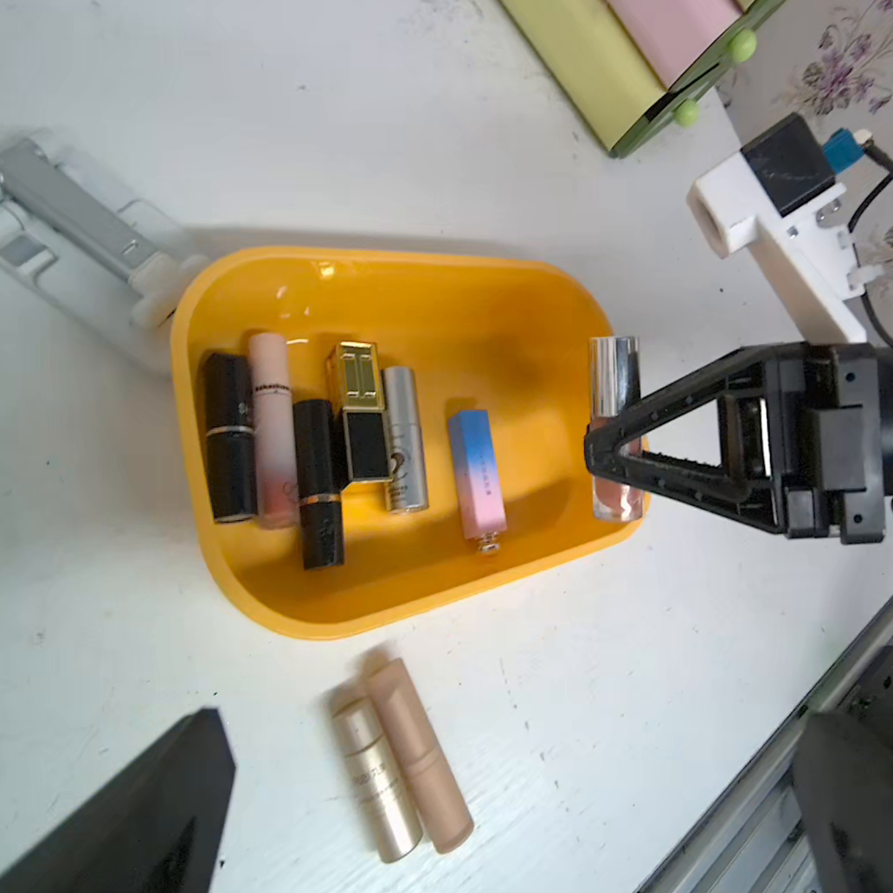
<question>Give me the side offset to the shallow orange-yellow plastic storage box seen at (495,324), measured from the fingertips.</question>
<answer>About 26 mm to the left, I think.</answer>
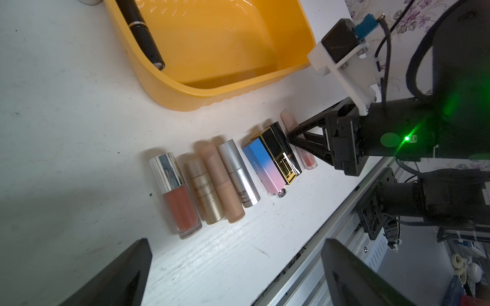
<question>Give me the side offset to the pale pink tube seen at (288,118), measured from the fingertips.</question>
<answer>About 75 mm to the right, I think.</answer>
